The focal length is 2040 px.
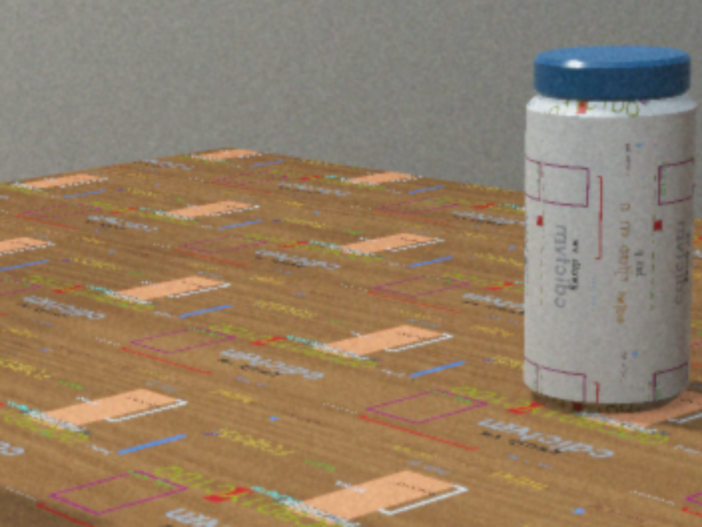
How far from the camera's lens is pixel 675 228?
79.7cm

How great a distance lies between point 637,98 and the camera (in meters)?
0.78

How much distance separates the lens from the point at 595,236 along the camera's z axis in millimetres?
790

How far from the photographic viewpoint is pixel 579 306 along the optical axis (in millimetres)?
797
